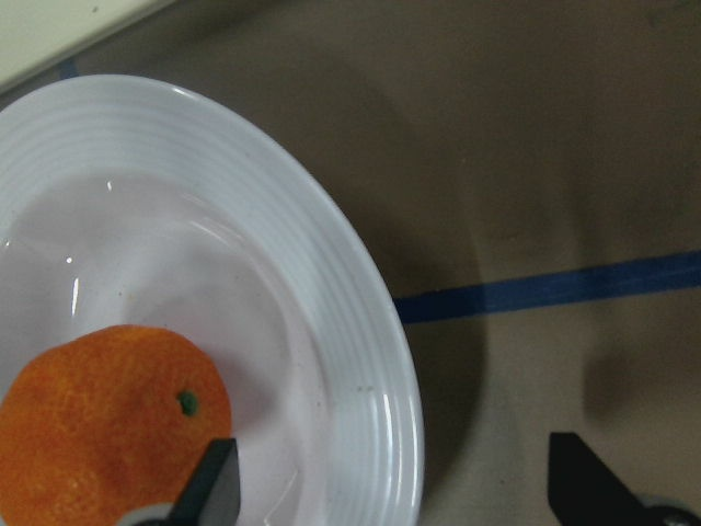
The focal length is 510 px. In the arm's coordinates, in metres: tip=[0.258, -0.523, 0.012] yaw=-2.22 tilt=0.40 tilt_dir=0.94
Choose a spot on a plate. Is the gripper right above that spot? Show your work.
Plate: at (154, 210)
Spot straight below the gripper: (390, 446)
Offset right in the picture: about -0.087 m
Offset up in the picture: about 0.076 m
Picture right, in the arm's axes = (cos(yaw), sin(yaw)) = (cos(-2.22), sin(-2.22)) = (-0.605, -0.797)
Picture up, in the arm's axes = (-sin(yaw), cos(yaw)) = (0.797, -0.605)
Move = offset right * picture right + offset up * picture up = -0.087 * (-0.605, -0.797) + 0.076 * (0.797, -0.605) = (0.113, 0.023) m
New position = tip + move = (0.258, -0.523) + (0.113, 0.023) = (0.371, -0.500) m
Length of the move = sqrt(0.113^2 + 0.023^2) = 0.115 m
Lined up (within 0.02 m)? 0.115 >= 0.02, so no
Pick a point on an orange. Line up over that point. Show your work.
Orange: at (111, 416)
Spot straight below the gripper: (390, 446)
Offset right in the picture: about -0.072 m
Offset up in the picture: about 0.016 m
Picture right, in the arm's axes = (cos(yaw), sin(yaw)) = (cos(-2.22), sin(-2.22)) = (-0.605, -0.797)
Picture up, in the arm's axes = (-sin(yaw), cos(yaw)) = (0.797, -0.605)
Move = offset right * picture right + offset up * picture up = -0.072 * (-0.605, -0.797) + 0.016 * (0.797, -0.605) = (0.056, 0.048) m
New position = tip + move = (0.258, -0.523) + (0.056, 0.048) = (0.314, -0.475) m
Length of the move = sqrt(0.056^2 + 0.048^2) = 0.074 m
Already lined up (within 0.02 m)? 0.074 >= 0.02, so no
